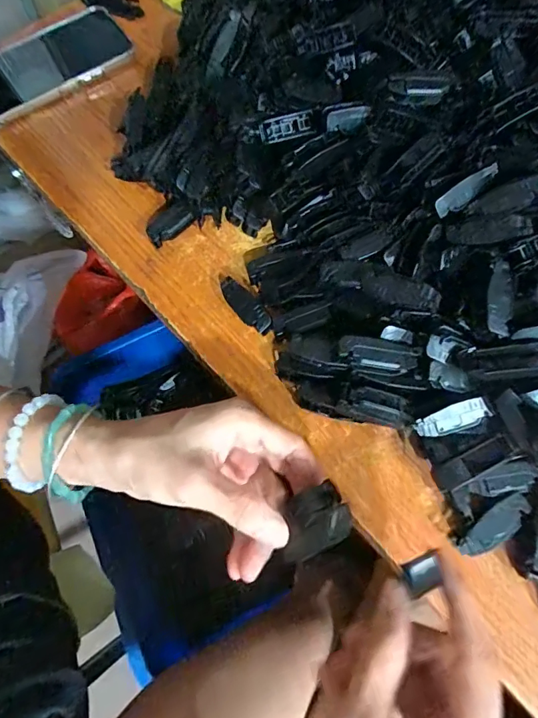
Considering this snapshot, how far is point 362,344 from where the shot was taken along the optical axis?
271mm

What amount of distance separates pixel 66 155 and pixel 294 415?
0.301 metres

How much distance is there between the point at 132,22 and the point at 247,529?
0.483 m

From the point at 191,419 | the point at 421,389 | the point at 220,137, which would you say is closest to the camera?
the point at 191,419

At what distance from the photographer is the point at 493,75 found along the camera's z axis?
10.80 inches

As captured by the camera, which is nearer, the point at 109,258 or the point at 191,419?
the point at 191,419

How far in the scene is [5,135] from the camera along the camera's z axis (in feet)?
1.249

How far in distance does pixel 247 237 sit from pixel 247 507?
0.667 feet

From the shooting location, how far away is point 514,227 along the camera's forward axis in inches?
10.46

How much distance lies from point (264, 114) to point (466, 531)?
0.995ft

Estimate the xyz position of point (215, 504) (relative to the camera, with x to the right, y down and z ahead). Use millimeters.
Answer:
(-26, 70, 234)

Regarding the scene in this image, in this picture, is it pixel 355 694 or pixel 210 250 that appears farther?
pixel 210 250

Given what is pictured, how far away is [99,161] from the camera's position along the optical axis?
36.1 centimetres

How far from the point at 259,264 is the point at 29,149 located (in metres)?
0.248

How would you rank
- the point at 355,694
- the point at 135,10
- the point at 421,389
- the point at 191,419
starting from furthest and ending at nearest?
the point at 135,10
the point at 421,389
the point at 191,419
the point at 355,694

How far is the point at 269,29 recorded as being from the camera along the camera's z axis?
319mm

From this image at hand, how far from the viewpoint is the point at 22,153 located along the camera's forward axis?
0.375 meters

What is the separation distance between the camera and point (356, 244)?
1.001ft

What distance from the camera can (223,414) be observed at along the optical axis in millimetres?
253

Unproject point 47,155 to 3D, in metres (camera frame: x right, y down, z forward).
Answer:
(-0.198, -0.183, 0.375)

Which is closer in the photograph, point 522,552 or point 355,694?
point 355,694

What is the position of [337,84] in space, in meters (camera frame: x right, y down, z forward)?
(0.049, -0.195, 0.287)

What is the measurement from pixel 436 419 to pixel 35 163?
38.3 centimetres
